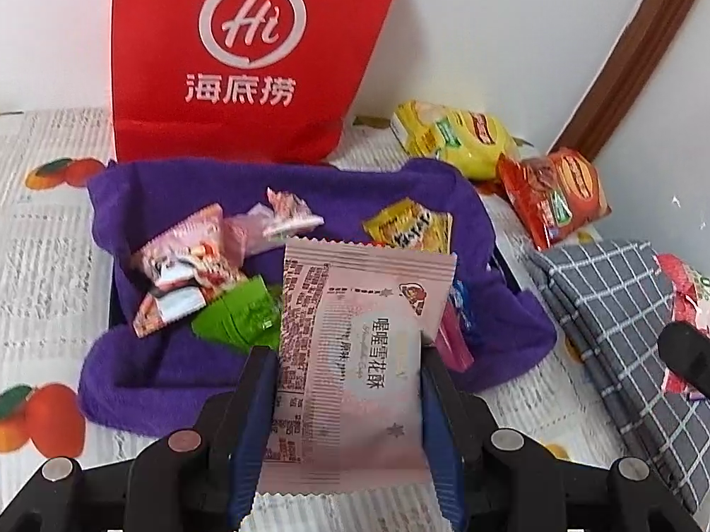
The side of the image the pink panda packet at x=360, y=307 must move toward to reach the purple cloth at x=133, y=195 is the left.
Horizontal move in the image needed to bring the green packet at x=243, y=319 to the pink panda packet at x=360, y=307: right.
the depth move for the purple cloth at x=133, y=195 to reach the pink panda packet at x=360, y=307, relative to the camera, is closer
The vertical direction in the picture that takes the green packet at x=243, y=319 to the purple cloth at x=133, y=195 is up.
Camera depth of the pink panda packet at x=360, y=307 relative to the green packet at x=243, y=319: closer.
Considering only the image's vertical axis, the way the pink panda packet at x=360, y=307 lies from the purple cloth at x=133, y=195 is down.
